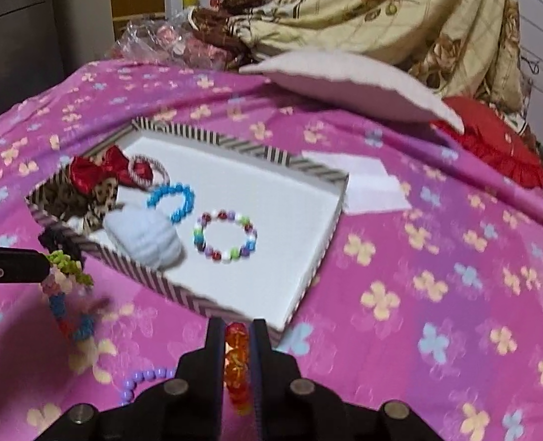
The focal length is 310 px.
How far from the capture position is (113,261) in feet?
0.822

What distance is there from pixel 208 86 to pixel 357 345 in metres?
0.626

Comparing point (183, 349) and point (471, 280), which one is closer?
point (183, 349)

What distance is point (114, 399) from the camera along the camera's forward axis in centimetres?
17.8

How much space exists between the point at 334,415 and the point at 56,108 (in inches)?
31.17

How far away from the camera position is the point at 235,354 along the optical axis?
0.409ft

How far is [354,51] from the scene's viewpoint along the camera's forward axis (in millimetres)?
742

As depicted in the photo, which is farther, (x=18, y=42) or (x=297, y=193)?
(x=18, y=42)

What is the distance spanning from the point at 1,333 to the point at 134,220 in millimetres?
179

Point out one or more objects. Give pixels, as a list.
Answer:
- orange bead bracelet [236, 367]

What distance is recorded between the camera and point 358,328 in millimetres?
254

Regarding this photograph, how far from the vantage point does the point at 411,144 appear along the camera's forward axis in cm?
49.8

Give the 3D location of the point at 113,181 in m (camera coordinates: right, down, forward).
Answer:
(-0.159, -0.042, 0.281)

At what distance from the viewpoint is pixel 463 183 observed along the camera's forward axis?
481mm

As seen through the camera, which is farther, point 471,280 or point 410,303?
point 471,280

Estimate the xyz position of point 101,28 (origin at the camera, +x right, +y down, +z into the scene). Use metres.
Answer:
(-0.871, -1.084, 1.240)

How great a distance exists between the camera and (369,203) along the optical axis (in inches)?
15.16

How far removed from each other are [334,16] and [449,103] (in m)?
0.437
